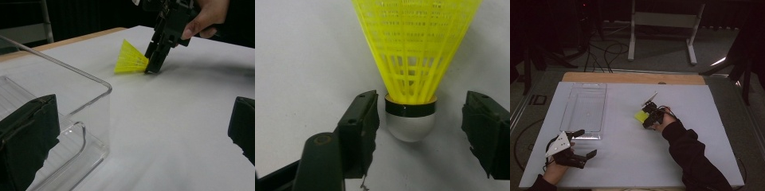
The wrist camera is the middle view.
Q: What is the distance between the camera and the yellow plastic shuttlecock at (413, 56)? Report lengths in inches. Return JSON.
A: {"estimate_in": 2.7}
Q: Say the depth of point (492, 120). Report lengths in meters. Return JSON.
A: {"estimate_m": 0.066}
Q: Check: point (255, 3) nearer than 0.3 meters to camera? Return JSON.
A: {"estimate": true}
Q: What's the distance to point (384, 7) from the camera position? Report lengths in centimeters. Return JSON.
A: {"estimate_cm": 6.1}
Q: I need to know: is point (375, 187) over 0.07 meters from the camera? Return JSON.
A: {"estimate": true}
